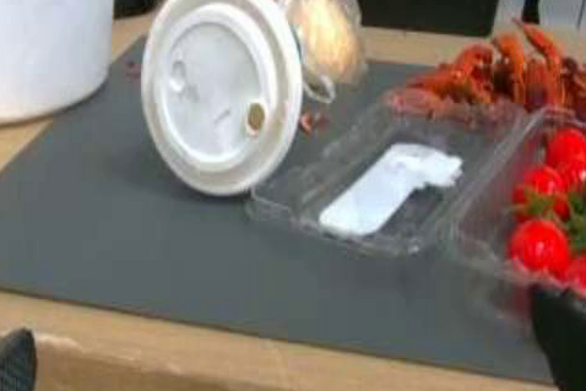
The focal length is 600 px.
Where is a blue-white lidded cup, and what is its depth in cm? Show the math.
Pixel: (221, 82)
Opposite edges: (140, 83), (303, 83)
Apparent span = 303 - 140 = 163 px
True span ~ 8.9 cm
Depth = focal length * true span / apparent span = 600 * 8.9 / 163 = 32.8 cm
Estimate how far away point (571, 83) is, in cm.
45.8
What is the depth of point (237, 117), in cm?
31.9
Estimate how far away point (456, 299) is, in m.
0.267
